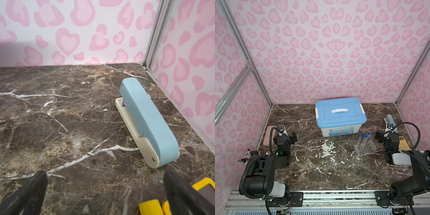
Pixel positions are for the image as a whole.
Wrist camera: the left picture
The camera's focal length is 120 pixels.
How far does the hand need to go straight ahead to be even with the blue stapler near column 145, row 121 (inches)? Format: JSON
Answer:
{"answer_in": 3.6}
How far does the hand need to go straight ahead to be even with the yellow calculator near column 209, row 193 (inches)? Format: JSON
Answer:
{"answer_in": 1.2}
In the tool frame, what's the up-or-down component of the offset to the yellow calculator near column 209, row 193 from the tool axis (inches)? Format: JSON Count down as positive.
Answer:
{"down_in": 3.0}
need to line the fingers up with the blue stapler near column 145, row 121, which way, left or right? Format: JSON
Answer:
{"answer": "right"}
How far sideways must you move the gripper to be aligned with the yellow calculator near column 209, row 193 (inches)? Format: JSON Use signs: + is right.
Answer:
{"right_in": 5.4}
